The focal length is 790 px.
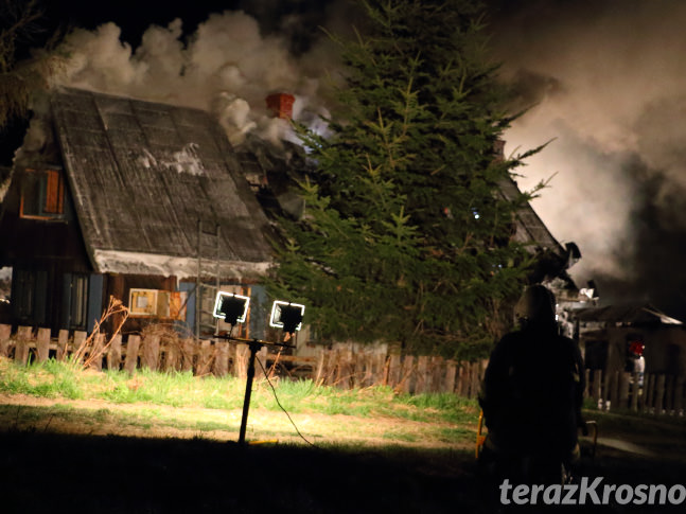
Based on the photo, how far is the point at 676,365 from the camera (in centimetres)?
2951

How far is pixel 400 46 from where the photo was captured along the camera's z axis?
17015mm

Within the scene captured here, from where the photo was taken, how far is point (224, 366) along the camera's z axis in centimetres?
1493

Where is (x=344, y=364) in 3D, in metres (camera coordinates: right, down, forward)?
(0.02, 2.05, 15.09)

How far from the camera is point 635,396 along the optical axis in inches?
745

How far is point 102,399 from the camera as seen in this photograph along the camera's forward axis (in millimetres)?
12081

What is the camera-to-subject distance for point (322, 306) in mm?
16157

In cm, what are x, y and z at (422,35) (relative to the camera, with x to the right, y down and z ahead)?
(170, -475, 1687)

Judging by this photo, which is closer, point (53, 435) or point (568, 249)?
point (53, 435)

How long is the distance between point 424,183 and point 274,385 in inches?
219

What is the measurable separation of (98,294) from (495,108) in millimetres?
11814

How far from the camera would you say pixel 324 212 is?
15688 millimetres

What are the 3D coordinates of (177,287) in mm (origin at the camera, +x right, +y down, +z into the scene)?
(-4457, 829, 21237)

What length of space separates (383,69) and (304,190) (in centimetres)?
305

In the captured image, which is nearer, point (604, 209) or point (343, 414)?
point (343, 414)

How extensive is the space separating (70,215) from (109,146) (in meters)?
2.19

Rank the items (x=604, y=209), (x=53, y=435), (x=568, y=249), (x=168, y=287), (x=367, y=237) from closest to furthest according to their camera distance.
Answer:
(x=53, y=435) → (x=367, y=237) → (x=168, y=287) → (x=568, y=249) → (x=604, y=209)

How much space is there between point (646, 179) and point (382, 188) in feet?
88.0

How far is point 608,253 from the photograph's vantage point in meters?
37.9

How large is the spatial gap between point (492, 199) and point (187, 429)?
919 cm

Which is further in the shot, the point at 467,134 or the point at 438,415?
the point at 467,134

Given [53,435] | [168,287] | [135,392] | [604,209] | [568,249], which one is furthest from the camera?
[604,209]

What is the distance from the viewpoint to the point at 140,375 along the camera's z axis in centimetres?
1359
